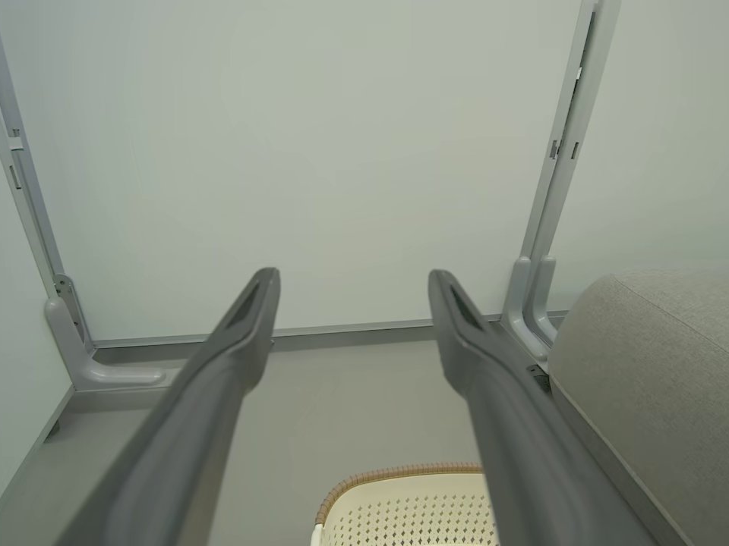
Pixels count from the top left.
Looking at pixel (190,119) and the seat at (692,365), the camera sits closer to the seat at (692,365).
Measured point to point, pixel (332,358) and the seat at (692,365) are 63 cm apart.
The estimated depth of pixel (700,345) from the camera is 46 cm.
